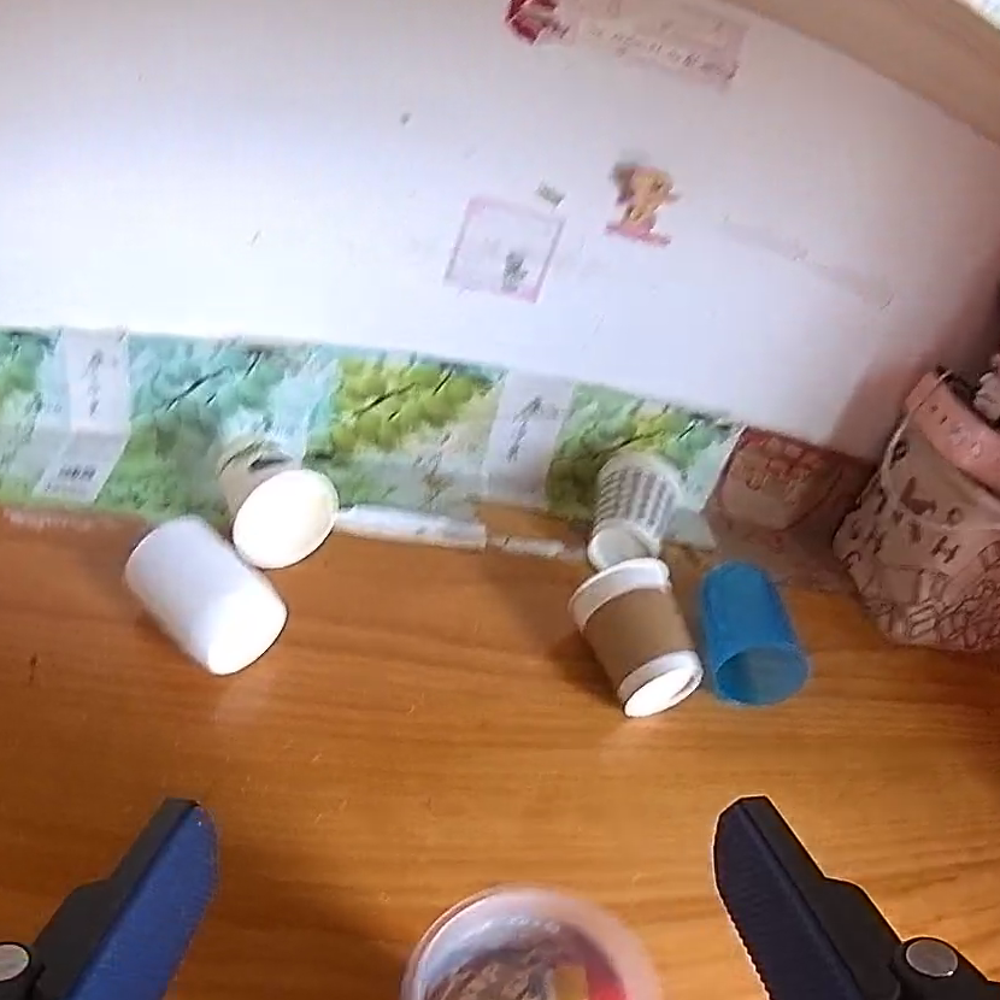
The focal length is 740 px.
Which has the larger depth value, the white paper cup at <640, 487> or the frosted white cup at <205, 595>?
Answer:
the white paper cup
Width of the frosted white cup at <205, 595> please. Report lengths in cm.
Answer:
~6.3cm
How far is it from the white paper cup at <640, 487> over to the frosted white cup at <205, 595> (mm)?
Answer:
~341mm
